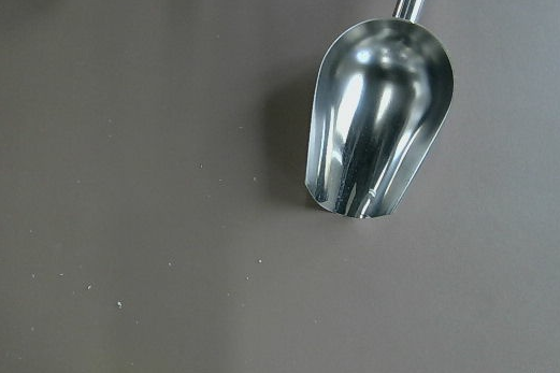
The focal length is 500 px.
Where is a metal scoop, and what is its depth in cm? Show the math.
Location: (384, 85)
Edge pixels: (328, 49), (451, 67)
Span in pixels = √((451 - 328)² + (67 - 49)²) = 124 px
Physical span ≈ 8.6 cm
Depth = focal length · physical span / span in pixels = 500 · 8.6 / 124 = 34.7 cm
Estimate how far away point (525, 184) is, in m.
0.384
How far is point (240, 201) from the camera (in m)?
0.389
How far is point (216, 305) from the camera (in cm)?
38.1
